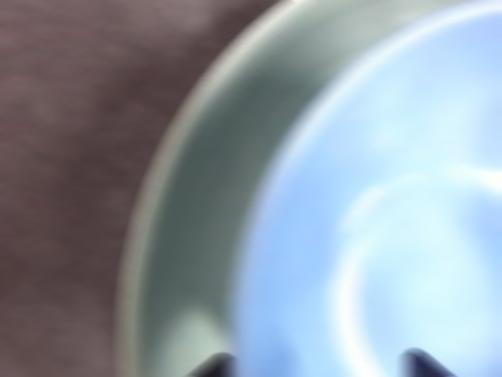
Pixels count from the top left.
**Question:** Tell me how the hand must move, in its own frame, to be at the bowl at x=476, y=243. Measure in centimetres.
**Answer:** right by 4.4, up by 0.9, forward by 5.0

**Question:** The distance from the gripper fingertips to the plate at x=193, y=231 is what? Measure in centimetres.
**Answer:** 4.9

